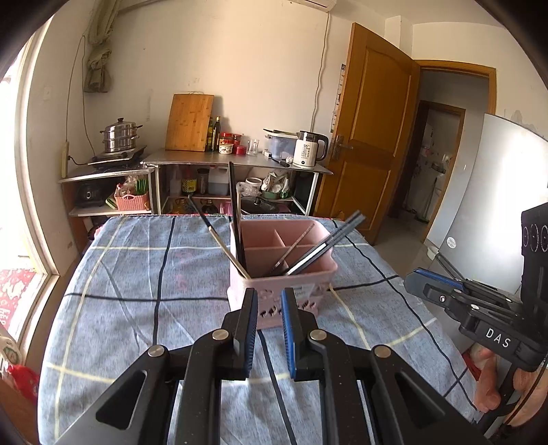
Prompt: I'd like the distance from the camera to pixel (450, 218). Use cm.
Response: The depth is 196.8 centimeters.

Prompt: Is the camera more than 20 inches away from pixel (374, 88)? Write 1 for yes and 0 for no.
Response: 1

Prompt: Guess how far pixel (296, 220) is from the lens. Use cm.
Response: The depth is 34.0 centimeters.

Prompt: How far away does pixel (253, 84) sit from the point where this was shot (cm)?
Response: 126.6 centimeters, roughly.

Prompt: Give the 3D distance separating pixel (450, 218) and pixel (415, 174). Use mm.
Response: About 1120 millimeters apart.

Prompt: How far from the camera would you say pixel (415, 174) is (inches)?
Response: 108.1 inches.

